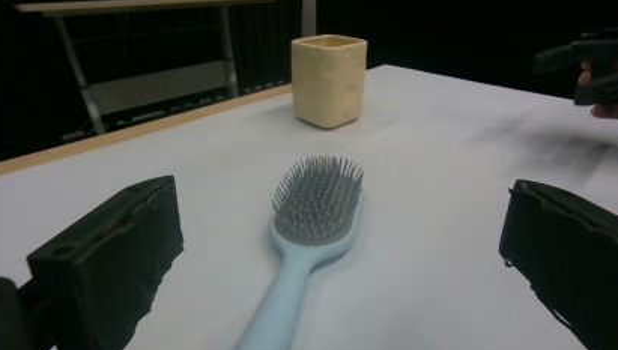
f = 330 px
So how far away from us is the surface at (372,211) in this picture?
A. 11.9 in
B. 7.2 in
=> A. 11.9 in
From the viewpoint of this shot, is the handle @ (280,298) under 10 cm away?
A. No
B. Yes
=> A. No
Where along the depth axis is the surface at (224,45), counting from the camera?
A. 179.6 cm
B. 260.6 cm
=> A. 179.6 cm
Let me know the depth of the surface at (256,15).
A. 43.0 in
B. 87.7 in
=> B. 87.7 in
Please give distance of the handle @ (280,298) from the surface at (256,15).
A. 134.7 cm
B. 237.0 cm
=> B. 237.0 cm
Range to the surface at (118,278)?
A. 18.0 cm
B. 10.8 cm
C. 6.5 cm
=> C. 6.5 cm
